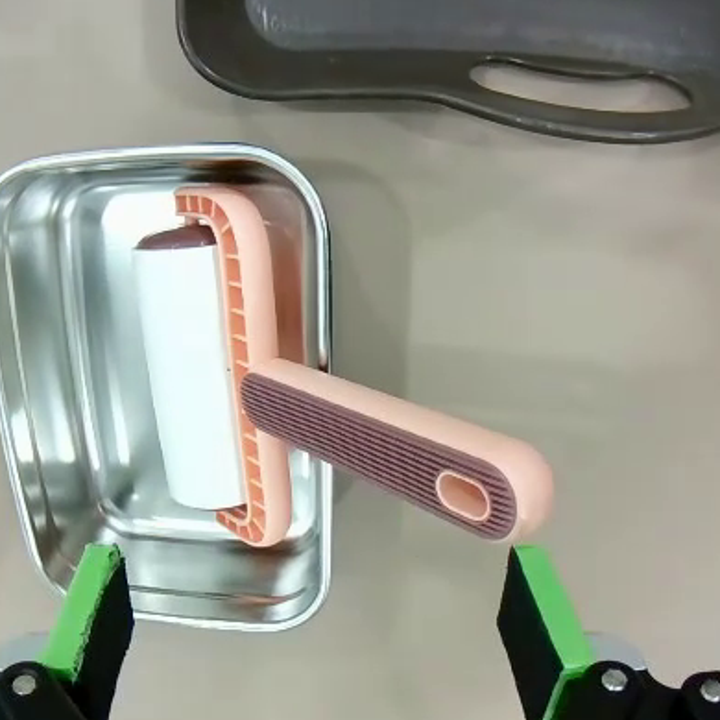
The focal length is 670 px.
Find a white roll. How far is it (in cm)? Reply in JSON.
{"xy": [176, 263], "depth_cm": 22.0}
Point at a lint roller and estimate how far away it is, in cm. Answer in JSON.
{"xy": [484, 480], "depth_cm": 14.9}
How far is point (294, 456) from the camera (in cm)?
26.9
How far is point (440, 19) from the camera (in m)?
0.22
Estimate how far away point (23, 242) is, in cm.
23.6
